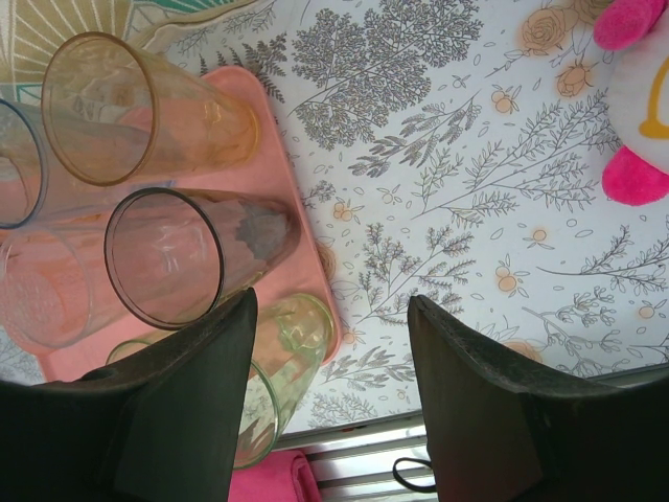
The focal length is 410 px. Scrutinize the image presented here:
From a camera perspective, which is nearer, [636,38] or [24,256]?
[636,38]

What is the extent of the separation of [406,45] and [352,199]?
4.81 inches

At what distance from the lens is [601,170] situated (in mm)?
281

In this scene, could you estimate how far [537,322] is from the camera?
0.311m

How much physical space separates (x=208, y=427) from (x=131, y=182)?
7.20 inches

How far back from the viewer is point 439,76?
11.88 inches

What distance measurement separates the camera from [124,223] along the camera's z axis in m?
0.241

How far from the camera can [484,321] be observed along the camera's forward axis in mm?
323

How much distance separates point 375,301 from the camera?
0.349 metres

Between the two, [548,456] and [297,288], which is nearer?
[548,456]

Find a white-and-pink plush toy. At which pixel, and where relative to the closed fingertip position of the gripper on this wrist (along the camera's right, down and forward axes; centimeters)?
(637,94), offset (16.7, -10.4, 7.4)

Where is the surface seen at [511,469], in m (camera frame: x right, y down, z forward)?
(0.028, 0.035, 0.066)

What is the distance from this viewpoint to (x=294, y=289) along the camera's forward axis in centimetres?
36.3

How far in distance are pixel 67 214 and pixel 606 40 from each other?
0.342m

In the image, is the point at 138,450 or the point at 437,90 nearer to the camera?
the point at 138,450

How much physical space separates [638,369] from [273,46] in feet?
1.227

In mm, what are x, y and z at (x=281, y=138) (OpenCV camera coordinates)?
(-46, -94, 348)

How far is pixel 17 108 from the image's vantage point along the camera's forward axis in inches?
9.79
